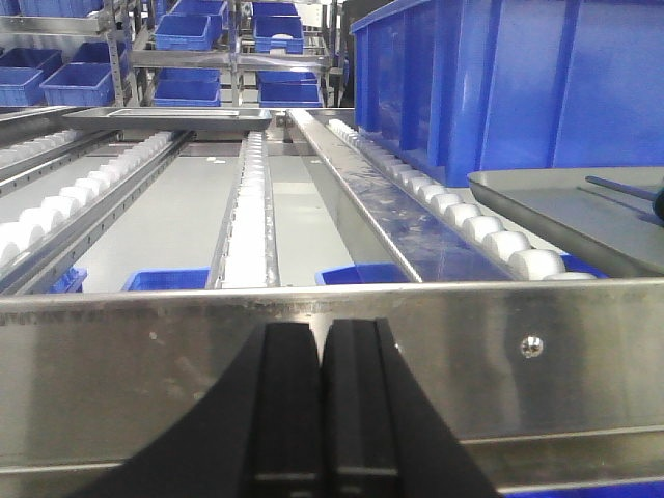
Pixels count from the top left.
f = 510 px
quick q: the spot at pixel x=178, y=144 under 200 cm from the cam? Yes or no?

yes

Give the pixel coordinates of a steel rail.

x=156, y=354

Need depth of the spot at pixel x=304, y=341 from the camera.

10.3 cm

